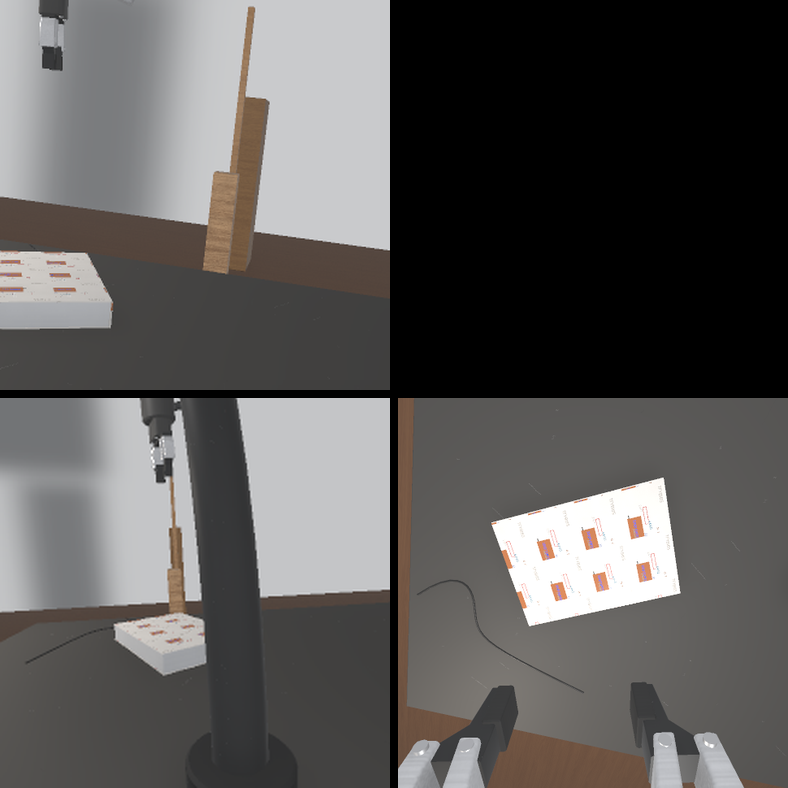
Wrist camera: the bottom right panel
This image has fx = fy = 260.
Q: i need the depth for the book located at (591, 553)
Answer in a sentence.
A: Along the camera's viewing axis, the book located at (591, 553) is 37.9 cm out.
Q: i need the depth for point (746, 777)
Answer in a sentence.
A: Along the camera's viewing axis, point (746, 777) is 57.4 cm out.
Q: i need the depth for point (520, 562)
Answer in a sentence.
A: Along the camera's viewing axis, point (520, 562) is 38.7 cm out.
